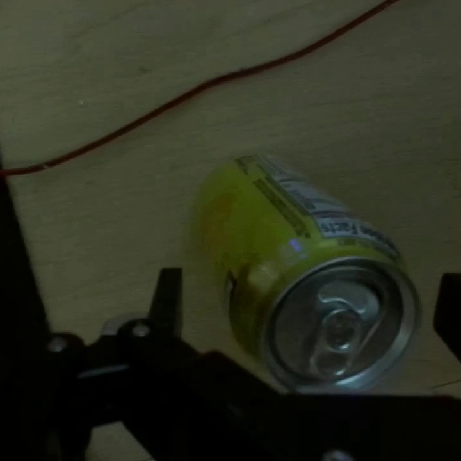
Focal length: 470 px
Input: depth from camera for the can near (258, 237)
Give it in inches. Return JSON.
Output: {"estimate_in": 6.4}
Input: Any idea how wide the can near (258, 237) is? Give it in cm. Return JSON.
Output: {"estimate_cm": 5.9}
